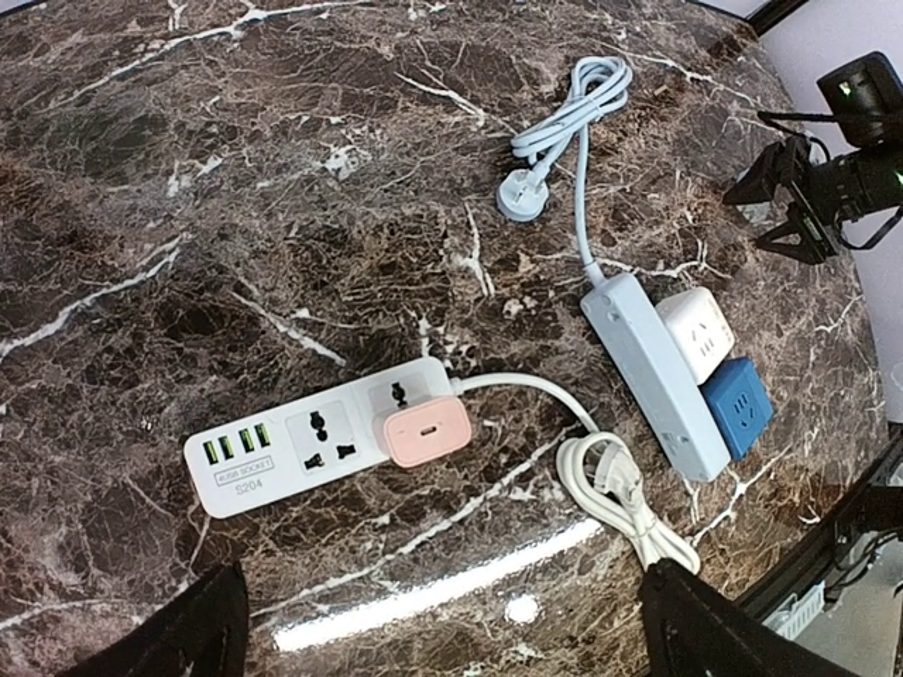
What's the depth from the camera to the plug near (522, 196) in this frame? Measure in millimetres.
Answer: 335 millimetres.
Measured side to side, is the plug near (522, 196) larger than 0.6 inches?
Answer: Yes.
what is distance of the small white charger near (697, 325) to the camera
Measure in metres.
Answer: 0.320 metres.
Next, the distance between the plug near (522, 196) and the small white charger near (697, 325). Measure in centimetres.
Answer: 15.9 centimetres.
